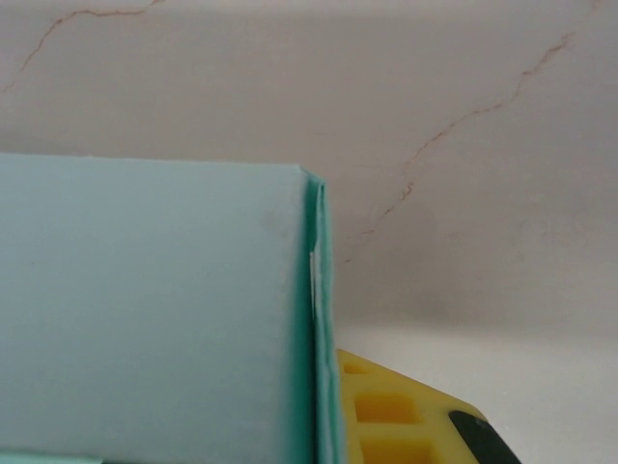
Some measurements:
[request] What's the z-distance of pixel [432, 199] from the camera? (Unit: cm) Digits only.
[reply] 12.6
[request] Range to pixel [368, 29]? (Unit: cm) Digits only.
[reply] 13.0
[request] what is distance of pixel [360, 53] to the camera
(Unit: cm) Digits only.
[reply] 13.1
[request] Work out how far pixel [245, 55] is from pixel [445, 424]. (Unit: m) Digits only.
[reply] 0.133
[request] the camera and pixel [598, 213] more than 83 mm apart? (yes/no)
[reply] yes
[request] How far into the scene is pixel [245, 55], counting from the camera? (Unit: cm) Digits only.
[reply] 14.0
